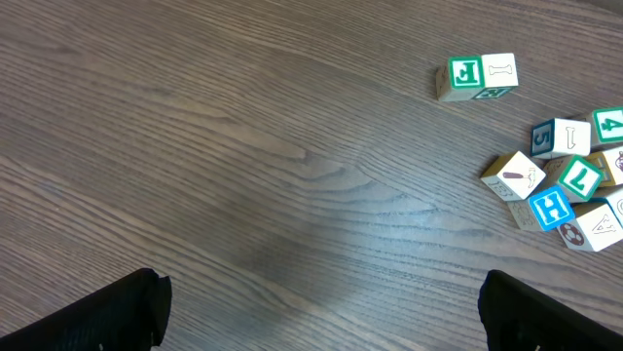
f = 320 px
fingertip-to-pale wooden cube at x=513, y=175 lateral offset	Right: 170 millimeters
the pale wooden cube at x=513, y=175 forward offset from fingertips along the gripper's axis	168 millimeters
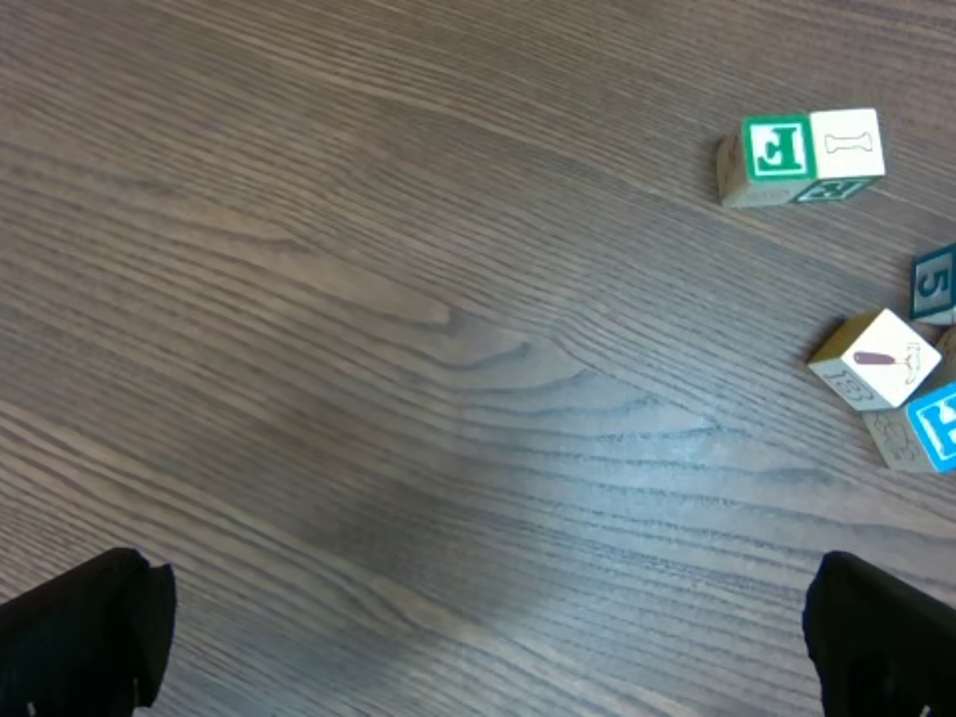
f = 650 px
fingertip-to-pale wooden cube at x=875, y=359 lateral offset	Right: 170 millimeters
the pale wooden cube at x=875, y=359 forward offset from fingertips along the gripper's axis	168 millimeters
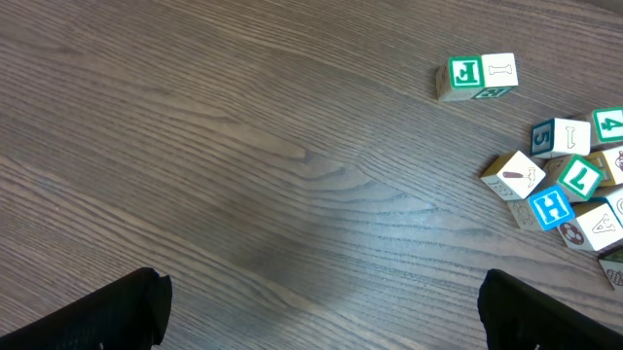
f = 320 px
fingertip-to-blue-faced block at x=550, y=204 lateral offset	Right: 199 millimeters
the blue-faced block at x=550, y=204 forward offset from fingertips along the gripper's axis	154 millimeters
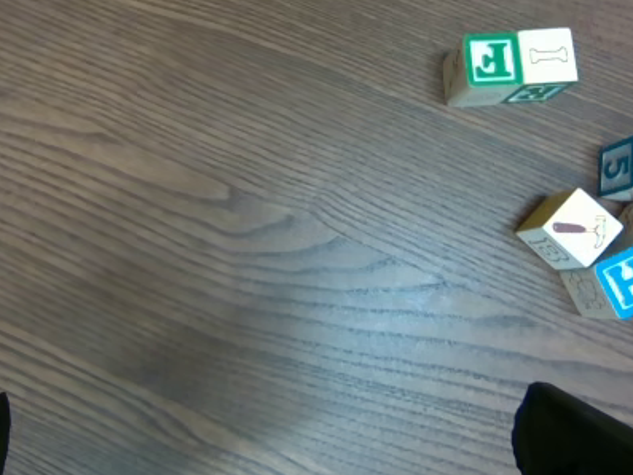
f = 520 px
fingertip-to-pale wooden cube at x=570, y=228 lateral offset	Right: 170 millimeters
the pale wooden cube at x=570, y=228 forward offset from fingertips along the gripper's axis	168 millimeters
